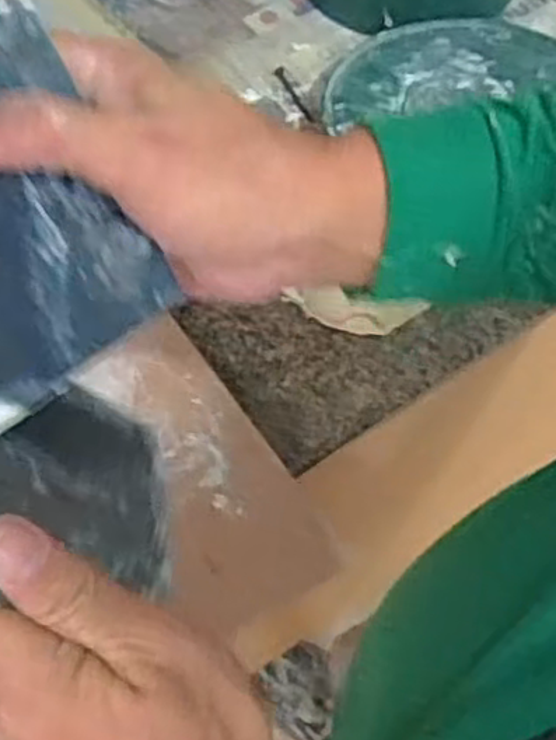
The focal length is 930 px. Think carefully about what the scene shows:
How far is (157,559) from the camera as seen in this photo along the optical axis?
359 millimetres

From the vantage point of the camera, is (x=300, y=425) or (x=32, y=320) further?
(x=300, y=425)

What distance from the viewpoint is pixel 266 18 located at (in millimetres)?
674

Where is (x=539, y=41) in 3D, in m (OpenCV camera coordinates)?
(0.167, -0.213, 0.632)

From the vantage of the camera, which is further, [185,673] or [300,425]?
[300,425]

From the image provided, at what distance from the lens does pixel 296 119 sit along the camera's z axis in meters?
0.632

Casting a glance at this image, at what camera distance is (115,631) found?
27.1 cm

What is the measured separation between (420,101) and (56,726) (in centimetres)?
48.2

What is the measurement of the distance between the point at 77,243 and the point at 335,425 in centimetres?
27.5

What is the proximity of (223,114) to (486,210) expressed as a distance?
0.345 ft

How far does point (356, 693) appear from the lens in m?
0.406

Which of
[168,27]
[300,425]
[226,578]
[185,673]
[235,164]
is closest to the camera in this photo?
[185,673]

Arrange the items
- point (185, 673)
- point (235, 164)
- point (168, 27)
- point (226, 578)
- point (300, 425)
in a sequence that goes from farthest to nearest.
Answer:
1. point (168, 27)
2. point (300, 425)
3. point (226, 578)
4. point (235, 164)
5. point (185, 673)

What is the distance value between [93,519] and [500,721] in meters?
0.146

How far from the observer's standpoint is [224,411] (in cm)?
53.0

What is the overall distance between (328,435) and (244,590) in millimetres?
114

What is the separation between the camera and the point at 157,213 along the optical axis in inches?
12.20

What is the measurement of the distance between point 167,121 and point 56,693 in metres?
0.183

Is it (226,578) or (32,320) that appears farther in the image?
(226,578)

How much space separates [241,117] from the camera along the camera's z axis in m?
0.318

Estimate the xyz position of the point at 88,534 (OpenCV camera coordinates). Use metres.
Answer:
(-0.067, 0.058, 0.320)

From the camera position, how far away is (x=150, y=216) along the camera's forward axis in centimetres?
31.1

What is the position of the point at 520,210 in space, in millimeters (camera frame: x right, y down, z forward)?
(87, -58, 354)
